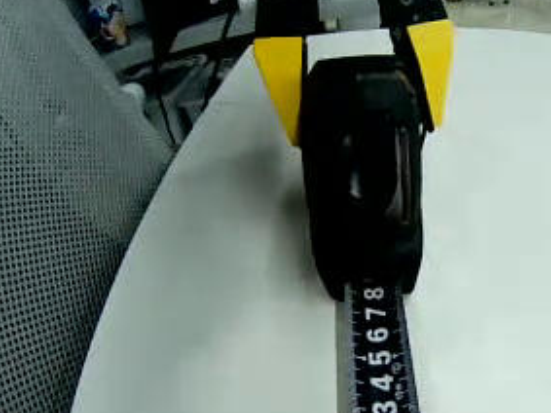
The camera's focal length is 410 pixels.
In camera coordinates, point (244, 347) has a depth of 162mm.
Given point (326, 14) and point (271, 139), the farther one from the lens is point (326, 14).
The range from the camera to point (156, 320) is 185mm.
Of point (501, 154) and point (472, 32), the one nearer the lens is point (501, 154).
Point (294, 308) has a depth from the camera of 172mm.
From point (271, 139) to point (326, 14) it is 798mm.
The Euclidean distance from point (294, 308) to point (501, 154) measures 163mm.
